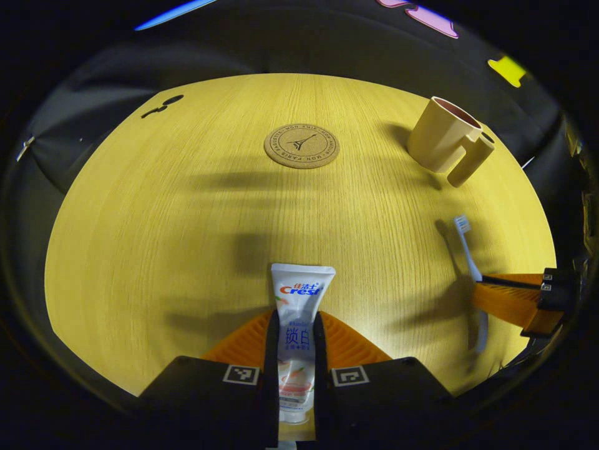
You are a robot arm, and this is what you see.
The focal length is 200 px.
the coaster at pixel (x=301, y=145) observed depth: 8.9 in
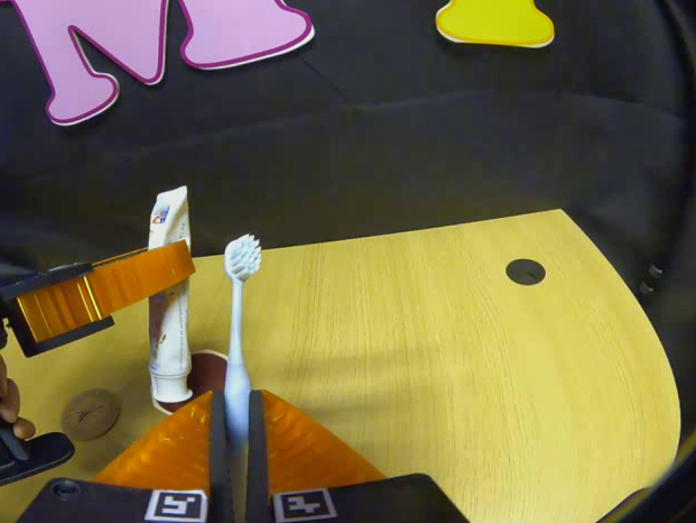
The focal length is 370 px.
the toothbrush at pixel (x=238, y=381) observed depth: 5.3 in
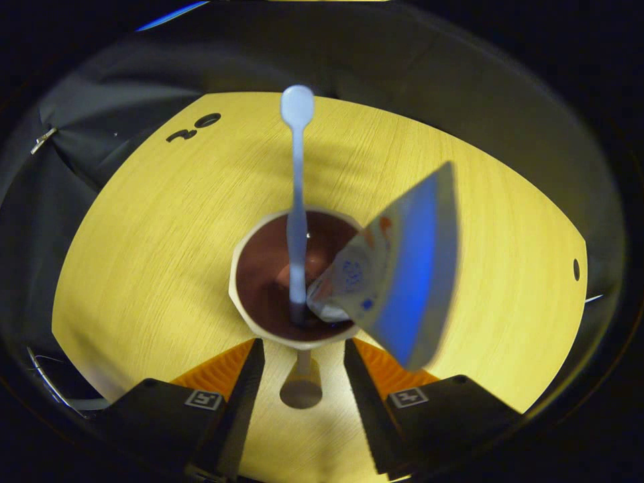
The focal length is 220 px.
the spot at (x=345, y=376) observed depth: 6.6 in
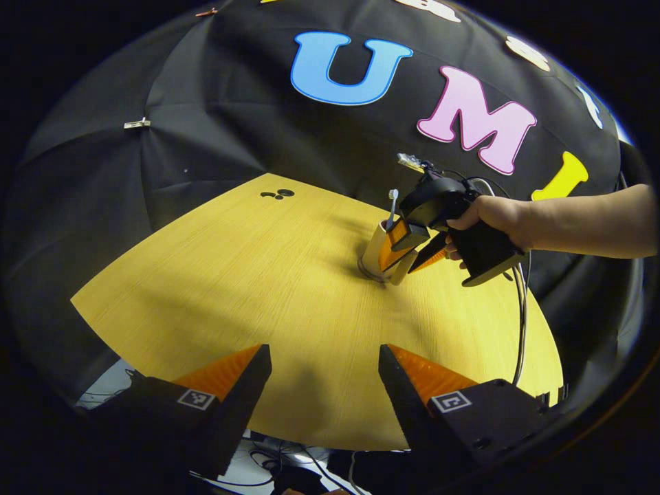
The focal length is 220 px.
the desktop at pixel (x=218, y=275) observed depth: 12.5 in
